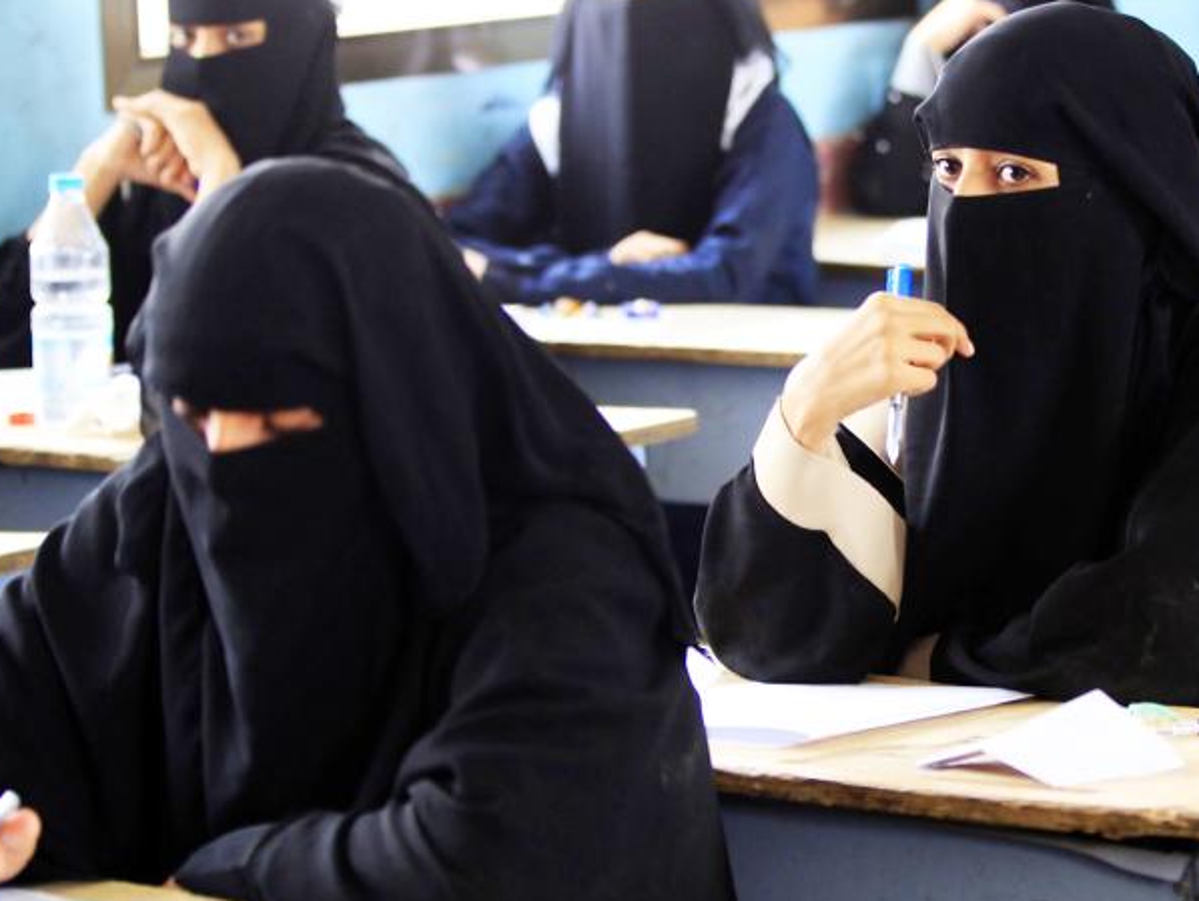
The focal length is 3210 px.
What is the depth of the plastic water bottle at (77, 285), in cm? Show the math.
Edge pixels: (70, 174), (69, 426)
Physical size ≈ 35.3 cm
Size in pixels = √((70 - 69)² + (426 - 174)²) = 252 px
Distance from the camera = focal length × physical size / size in pixels = 3210 × 35.3 / 252 = 449.7 cm
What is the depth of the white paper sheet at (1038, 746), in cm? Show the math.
Edge pixels: (926, 767), (1156, 726)
Physical size ≈ 17.6 cm
Size in pixels = √((1156 - 926)² + (767 - 726)²) = 234 px
Distance from the camera = focal length × physical size / size in pixels = 3210 × 17.6 / 234 = 241.4 cm
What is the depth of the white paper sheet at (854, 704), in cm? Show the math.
Edge pixels: (687, 656), (1023, 697)
Physical size ≈ 28.5 cm
Size in pixels = √((1023 - 687)² + (697 - 656)²) = 338 px
Distance from the camera = focal length × physical size / size in pixels = 3210 × 28.5 / 338 = 270.7 cm
